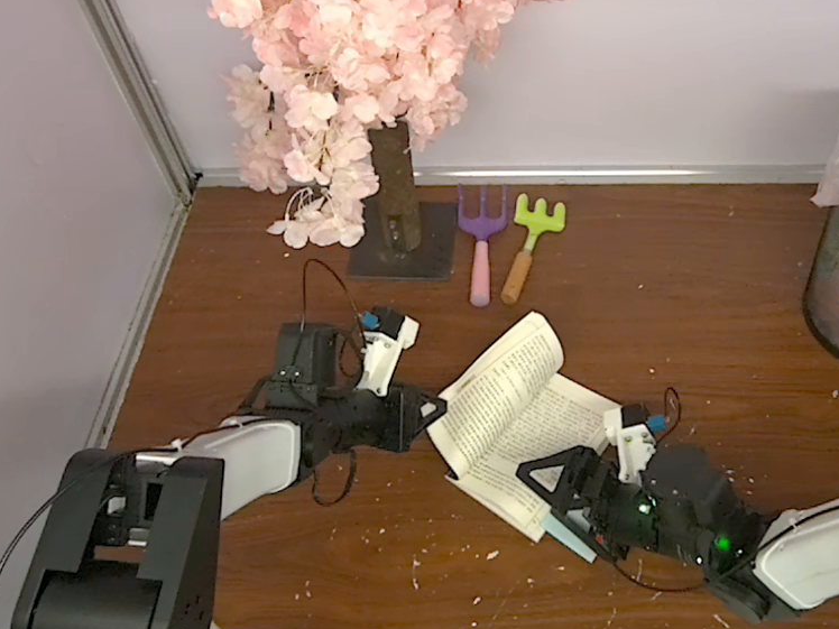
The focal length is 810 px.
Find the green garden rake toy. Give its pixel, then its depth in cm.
(535, 220), 117.6 cm
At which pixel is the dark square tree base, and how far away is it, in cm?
(432, 257), 114.6 cm
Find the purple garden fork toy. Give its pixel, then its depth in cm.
(481, 228), 116.9 cm
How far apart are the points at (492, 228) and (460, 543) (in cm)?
45.5
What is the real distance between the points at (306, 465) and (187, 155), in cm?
71.6
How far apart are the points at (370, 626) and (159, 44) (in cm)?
79.4
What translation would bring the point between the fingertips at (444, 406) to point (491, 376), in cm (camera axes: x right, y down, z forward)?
5.4, -3.4, 0.4
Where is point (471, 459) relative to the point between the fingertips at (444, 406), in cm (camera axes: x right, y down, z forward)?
3.2, 5.4, -2.3
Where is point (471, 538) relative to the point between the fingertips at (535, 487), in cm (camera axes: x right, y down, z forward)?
-7.0, 6.5, 3.0
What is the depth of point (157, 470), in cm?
51.9
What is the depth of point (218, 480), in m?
0.505
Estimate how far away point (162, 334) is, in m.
1.083
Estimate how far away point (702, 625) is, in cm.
82.6
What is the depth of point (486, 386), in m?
0.932
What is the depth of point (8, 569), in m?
0.444
